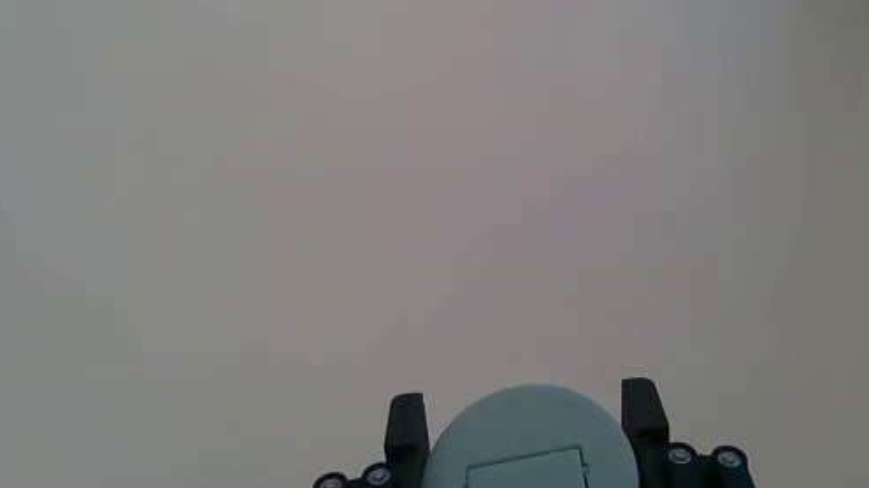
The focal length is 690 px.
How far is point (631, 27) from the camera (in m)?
0.546
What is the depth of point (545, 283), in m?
0.458
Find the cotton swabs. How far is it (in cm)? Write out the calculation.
Position in the image: (532, 487)
Edges: (423, 482), (635, 468)
Span in pixels = √((635 - 423)² + (482 - 468)²) = 212 px
Actual span ≈ 5.2 cm
Distance from the camera = focal length × actual span / span in pixels = 690 × 5.2 / 212 = 16.9 cm
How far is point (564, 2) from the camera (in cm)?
51.4
